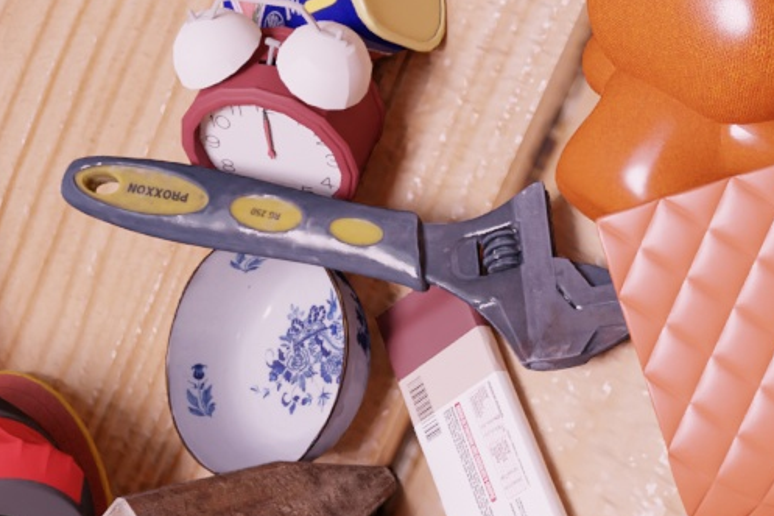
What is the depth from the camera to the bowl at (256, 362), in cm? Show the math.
Edges: (229, 251), (229, 472)
Actual span across the line of sight ~ 9.9 cm
Span in the image = 472 - 251 = 221 px
Focal length ~ 1430 px
Depth = focal length * actual span / span in the image = 1430 * 9.9 / 221 = 64.1 cm
